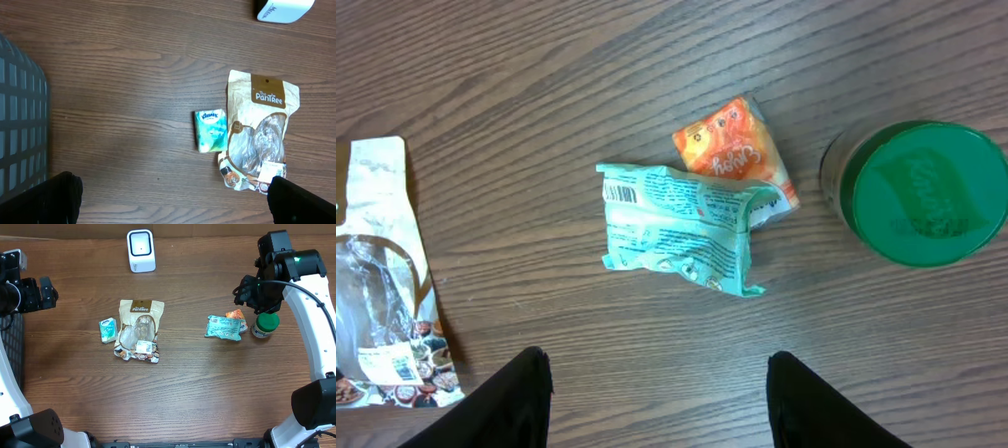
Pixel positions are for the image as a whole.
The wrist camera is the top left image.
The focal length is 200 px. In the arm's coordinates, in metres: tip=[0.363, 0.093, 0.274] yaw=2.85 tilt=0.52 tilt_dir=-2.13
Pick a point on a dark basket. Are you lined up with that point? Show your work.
Dark basket: pixel (10, 124)
Spot straight below the gripper: (148, 137)
Offset right in the picture ≈ -0.153 m
Offset up in the picture ≈ 0.024 m
Picture right, in the arm's axes = (cos(yaw), sin(yaw)) = (cos(2.85), sin(2.85)) = (-0.958, 0.287)
Picture up, in the arm's axes = (-sin(yaw), cos(yaw)) = (-0.287, -0.958)
Move = offset right × picture right + offset up × picture up = -0.153 × (-0.958, 0.287) + 0.024 × (-0.287, -0.958) = (0.140, -0.067) m
New position = tip + move = (0.363, 0.093) + (0.140, -0.067) = (0.503, 0.026) m
Distance to move = √(0.140² + (-0.067)²) = 0.155 m
Lined up (within 0.02 m)? 0.155 ≥ 0.02, so no
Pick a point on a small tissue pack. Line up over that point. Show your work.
Small tissue pack: pixel (211, 130)
Spot straight below the gripper: (148, 137)
Offset right in the picture ≈ 0.108 m
Offset up in the picture ≈ 0.015 m
Picture right, in the arm's axes = (cos(yaw), sin(yaw)) = (cos(2.85), sin(2.85)) = (-0.958, 0.287)
Picture up, in the arm's axes = (-sin(yaw), cos(yaw)) = (-0.287, -0.958)
Move = offset right × picture right + offset up × picture up = 0.108 × (-0.958, 0.287) + 0.015 × (-0.287, -0.958) = (-0.108, 0.017) m
New position = tip + move = (0.363, 0.093) + (-0.108, 0.017) = (0.255, 0.110) m
Distance to move = √((-0.108)² + 0.017²) = 0.109 m
Lined up before moving (within 0.02 m)? 0.109 ≥ 0.02, so no
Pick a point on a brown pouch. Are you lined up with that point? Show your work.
Brown pouch: pixel (259, 130)
Spot straight below the gripper: (148, 137)
Offset right in the picture ≈ 0.203 m
Offset up in the picture ≈ 0.015 m
Picture right, in the arm's axes = (cos(yaw), sin(yaw)) = (cos(2.85), sin(2.85)) = (-0.958, 0.287)
Picture up, in the arm's axes = (-sin(yaw), cos(yaw)) = (-0.287, -0.958)
Move = offset right × picture right + offset up × picture up = 0.203 × (-0.958, 0.287) + 0.015 × (-0.287, -0.958) = (-0.199, 0.044) m
New position = tip + move = (0.363, 0.093) + (-0.199, 0.044) = (0.164, 0.137) m
Distance to move = √((-0.199)² + 0.044²) = 0.204 m
Lined up (within 0.02 m)? 0.204 ≥ 0.02, so no
